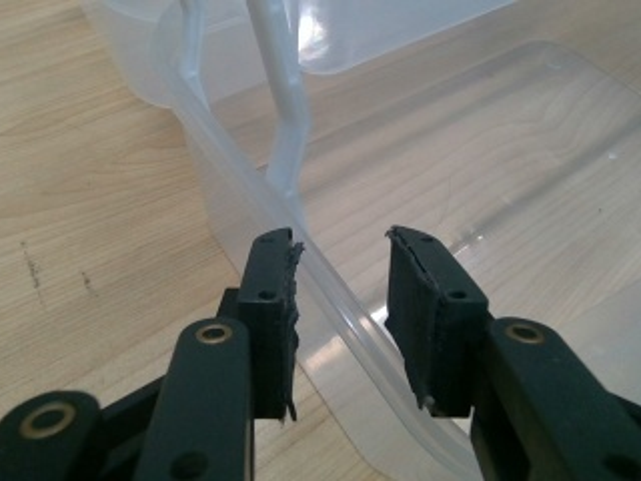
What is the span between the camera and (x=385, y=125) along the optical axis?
0.903ft

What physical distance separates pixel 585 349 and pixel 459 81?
0.19m

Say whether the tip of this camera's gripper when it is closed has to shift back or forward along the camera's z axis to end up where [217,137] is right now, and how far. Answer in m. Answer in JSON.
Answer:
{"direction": "forward", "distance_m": 0.021}

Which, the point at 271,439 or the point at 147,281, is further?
the point at 147,281

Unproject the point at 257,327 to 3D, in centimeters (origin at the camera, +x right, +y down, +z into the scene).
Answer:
(-1.1, 1.5, 7.5)

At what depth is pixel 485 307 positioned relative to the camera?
0.08 metres

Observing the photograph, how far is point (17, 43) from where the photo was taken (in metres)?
0.28

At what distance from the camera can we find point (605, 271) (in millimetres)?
233

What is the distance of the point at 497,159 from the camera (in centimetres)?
26.9

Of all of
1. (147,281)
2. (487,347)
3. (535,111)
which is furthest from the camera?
(535,111)

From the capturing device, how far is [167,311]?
0.651 feet

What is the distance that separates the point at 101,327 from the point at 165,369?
0.120 ft

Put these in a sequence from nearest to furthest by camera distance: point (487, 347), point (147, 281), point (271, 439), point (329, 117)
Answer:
point (487, 347), point (271, 439), point (147, 281), point (329, 117)

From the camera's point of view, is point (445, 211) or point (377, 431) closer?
point (377, 431)

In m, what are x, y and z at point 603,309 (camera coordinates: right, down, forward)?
(0.139, 0.034, 0.221)

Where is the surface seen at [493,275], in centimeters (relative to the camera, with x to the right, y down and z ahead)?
(8.7, 1.8, 22.4)

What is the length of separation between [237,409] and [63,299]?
17.9 cm

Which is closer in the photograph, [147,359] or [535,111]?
[147,359]

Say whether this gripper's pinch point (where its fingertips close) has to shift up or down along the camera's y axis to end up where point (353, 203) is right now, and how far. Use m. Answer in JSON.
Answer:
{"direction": "up", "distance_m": 0.027}

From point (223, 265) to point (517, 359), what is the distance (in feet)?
0.55

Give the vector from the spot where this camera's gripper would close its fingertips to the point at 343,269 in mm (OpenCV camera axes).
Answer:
(7, 8, 104)

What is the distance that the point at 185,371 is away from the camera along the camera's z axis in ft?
0.20

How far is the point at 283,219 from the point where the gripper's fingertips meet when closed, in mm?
18

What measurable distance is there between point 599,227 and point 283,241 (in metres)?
0.22

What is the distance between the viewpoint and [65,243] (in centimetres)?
21.0

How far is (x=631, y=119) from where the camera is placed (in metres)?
0.30

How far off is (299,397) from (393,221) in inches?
4.13
